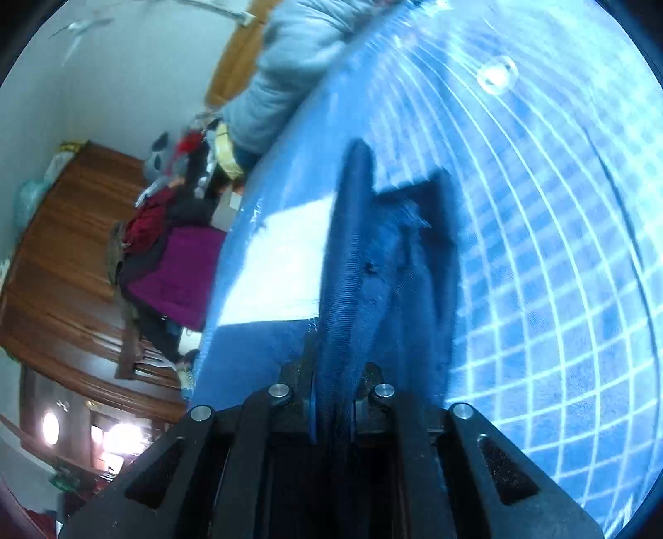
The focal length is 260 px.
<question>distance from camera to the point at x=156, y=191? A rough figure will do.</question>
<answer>Roughly 120 cm</answer>
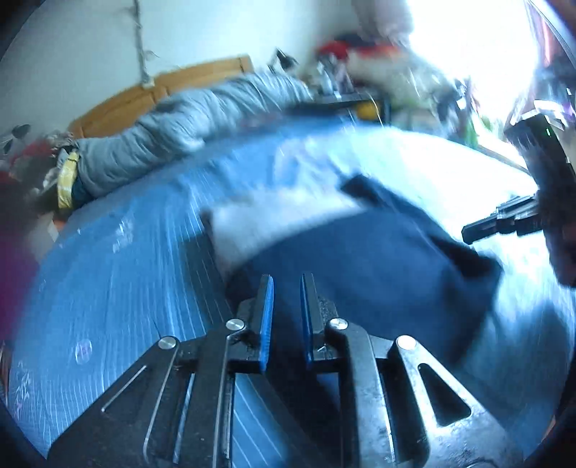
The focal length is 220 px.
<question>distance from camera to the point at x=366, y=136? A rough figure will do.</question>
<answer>Roughly 67 cm</answer>
